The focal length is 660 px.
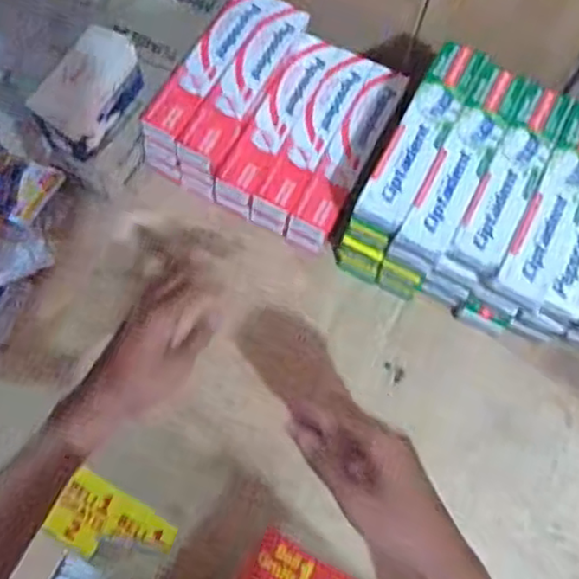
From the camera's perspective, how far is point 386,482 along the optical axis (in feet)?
1.67

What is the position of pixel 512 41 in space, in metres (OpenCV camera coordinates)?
(0.263, -0.295, 0.772)

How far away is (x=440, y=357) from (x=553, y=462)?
5.69 inches

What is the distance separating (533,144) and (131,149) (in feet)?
1.38

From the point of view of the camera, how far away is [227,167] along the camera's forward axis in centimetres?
69.2

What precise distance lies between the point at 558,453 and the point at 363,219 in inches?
12.26

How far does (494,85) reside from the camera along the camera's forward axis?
66.8 centimetres

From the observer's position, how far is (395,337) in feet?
2.44

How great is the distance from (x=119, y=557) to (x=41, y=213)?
1.188ft

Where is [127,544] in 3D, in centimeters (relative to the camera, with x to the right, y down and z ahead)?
(-15.6, 24.0, 65.3)

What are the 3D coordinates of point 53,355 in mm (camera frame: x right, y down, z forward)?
(-258, 69, 712)

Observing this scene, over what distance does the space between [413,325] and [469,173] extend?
18.9cm

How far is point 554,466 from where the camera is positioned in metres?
0.70

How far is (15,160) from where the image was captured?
2.348 ft

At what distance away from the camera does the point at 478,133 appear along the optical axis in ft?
2.14

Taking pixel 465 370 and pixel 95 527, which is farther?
pixel 465 370

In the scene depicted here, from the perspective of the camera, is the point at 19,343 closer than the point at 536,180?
No

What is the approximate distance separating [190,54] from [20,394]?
41.0cm

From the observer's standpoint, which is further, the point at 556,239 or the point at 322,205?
the point at 322,205

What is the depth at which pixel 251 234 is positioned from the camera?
76.5 centimetres

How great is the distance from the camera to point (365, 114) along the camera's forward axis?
73.3 cm
